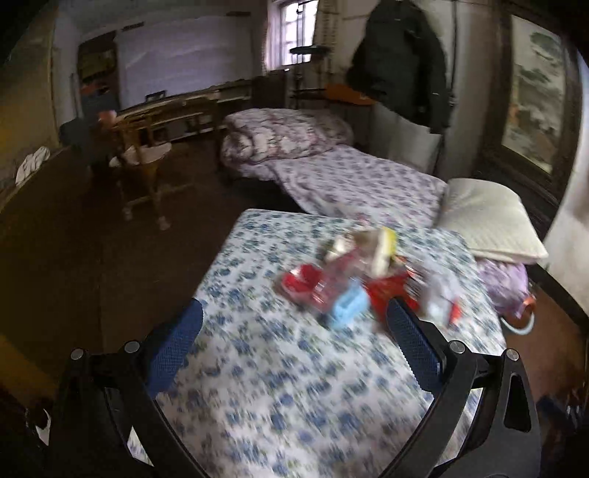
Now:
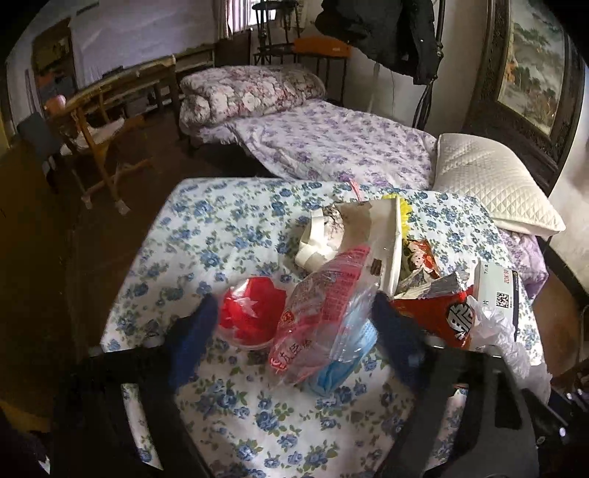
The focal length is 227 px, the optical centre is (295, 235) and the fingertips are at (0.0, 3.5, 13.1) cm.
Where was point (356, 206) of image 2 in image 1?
[362, 233]
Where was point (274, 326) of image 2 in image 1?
[314, 288]
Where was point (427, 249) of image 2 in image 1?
[406, 261]
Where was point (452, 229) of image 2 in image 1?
[431, 253]
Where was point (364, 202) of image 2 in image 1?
[367, 231]
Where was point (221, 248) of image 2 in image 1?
[280, 253]
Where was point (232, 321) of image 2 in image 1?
[291, 285]
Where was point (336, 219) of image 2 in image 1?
[351, 240]
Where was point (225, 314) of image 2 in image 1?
[287, 281]
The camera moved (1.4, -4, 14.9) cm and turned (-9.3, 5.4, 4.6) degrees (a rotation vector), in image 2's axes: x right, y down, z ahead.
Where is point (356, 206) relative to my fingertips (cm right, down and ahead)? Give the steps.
Match in image 1: (362, 233)
Lens distortion: too large to triangulate
Estimated depth: about 18.7 cm
Right of the camera: about 5.2 cm
Down from the camera: about -2.5 cm
From the fingertips = (right, down, depth) - fingertips = (5.2, -2.5, 18.7) - (0.0, 3.5, 13.1) = (5.2, -6.0, 5.6) cm
Would the fingertips close on that exact spot? no
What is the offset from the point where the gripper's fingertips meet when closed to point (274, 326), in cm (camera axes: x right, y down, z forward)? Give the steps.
Match in image 1: (314, 288)
Lens distortion: small
Corrected for the turn = (314, 288) rotated by (9.3, -5.4, -4.6) degrees = (295, 249)
Parallax in y = 249 - 326 = -77 px
Pixels from centre = 249 - 235 = 14 px
Depth = (focal length * move down - pixels from centre * move ahead) / parallax = (227 * (-4) - 14 * 14.9) / (-77) = (-908 - 208.6) / (-77) = -1116.6 / (-77) = 14.5 cm
Right of the camera: about -1.4 cm
Down from the camera: about 6.2 cm
From the fingertips = (right, down, depth) - fingertips = (-1.4, 6.2, 14.5) - (0.0, 3.5, 13.1) = (-1.4, 2.7, 1.4) cm
Would the fingertips close on that exact spot? no
